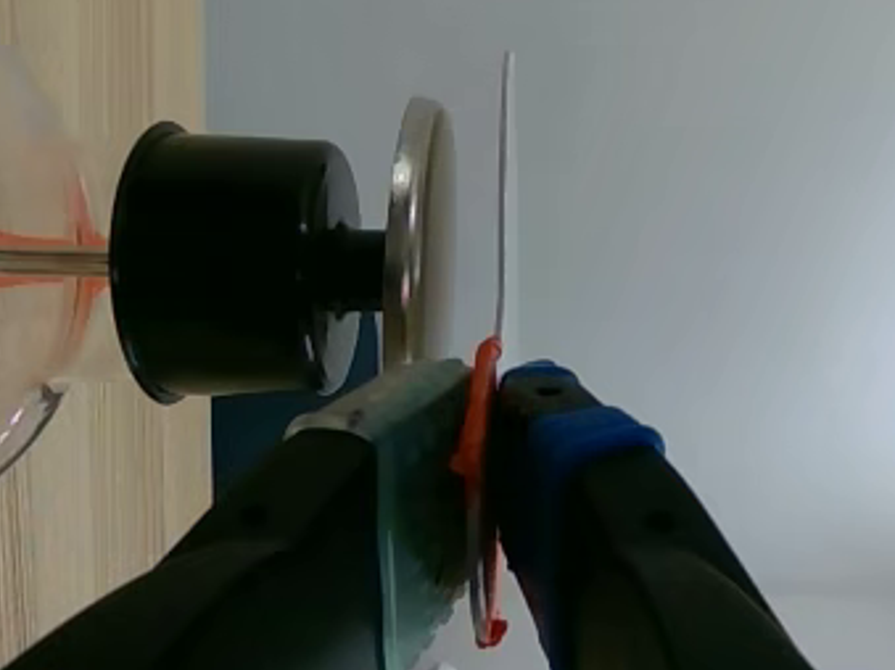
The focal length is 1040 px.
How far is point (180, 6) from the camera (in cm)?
47.5
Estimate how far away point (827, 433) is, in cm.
205.7
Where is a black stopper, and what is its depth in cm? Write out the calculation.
Position in the image: (244, 262)
Endpoints: (109, 263), (384, 263)
Span in pixels = 384 - 109 = 275 px
Actual span: about 3.6 cm
Depth = focal length * actual span / span in pixels = 1040 * 3.6 / 275 = 13.6 cm
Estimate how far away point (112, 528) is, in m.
0.41
